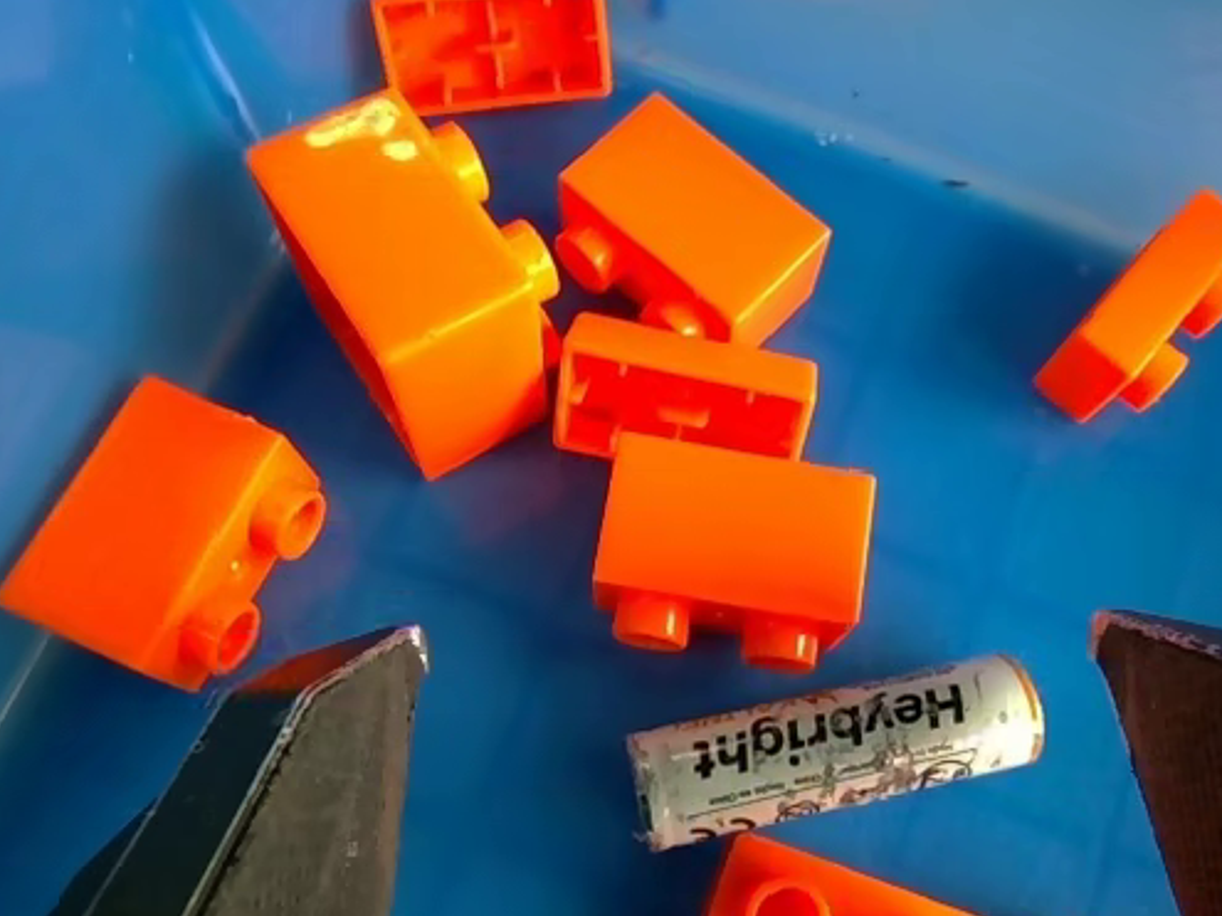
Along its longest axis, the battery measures 1.9 inches.
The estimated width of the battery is 0.5 inches.
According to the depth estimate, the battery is 4.4 inches from the camera.
